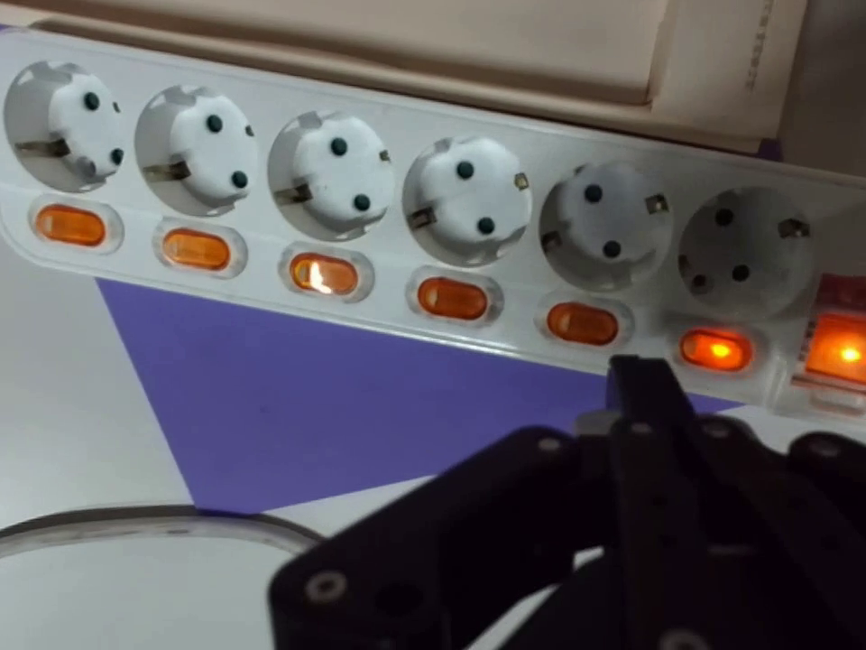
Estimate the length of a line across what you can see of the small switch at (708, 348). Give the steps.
True span ≈ 2.4 cm
Opposite edges: (678, 346), (753, 353)
Span in the image = √((753 - 678)² + (353 - 346)²) = 75 px
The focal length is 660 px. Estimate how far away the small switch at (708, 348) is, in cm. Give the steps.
Depth = focal length × true span / span in the image = 660 × 2.4 / 75 = 21.1 cm
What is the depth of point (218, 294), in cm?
22.2
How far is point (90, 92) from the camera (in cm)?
22.4
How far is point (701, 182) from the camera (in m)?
0.198
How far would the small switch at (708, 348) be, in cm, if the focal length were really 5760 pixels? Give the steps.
Depth = focal length × true span / span in the image = 5760 × 2.4 / 75 = 184.3 cm
